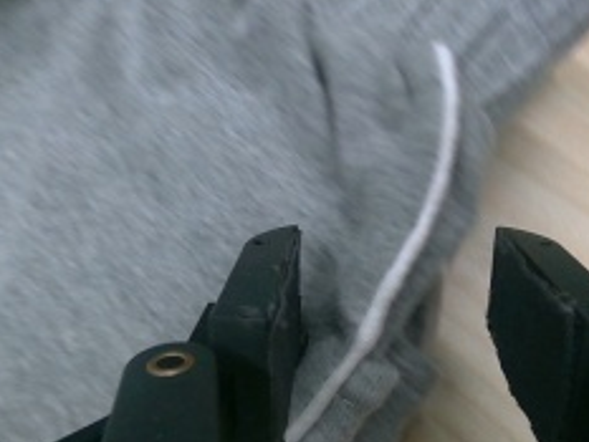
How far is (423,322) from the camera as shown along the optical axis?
0.125m

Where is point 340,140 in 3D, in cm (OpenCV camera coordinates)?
(1.0, -1.7, 11.6)

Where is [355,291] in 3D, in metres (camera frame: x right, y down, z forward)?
(0.011, 0.012, 0.096)

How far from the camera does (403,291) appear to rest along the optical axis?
93 mm

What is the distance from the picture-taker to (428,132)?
0.095 m

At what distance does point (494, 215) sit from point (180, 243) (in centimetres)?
7.9

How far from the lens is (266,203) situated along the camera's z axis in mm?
119

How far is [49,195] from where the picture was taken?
0.416ft

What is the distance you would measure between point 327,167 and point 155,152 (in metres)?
0.041

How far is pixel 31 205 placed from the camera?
0.412ft

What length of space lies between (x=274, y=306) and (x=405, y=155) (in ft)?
0.136

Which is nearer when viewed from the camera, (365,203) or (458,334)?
(365,203)

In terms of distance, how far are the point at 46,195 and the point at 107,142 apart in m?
0.018

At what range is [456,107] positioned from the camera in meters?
0.093

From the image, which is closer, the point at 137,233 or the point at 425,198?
the point at 425,198

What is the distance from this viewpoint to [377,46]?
0.118 m
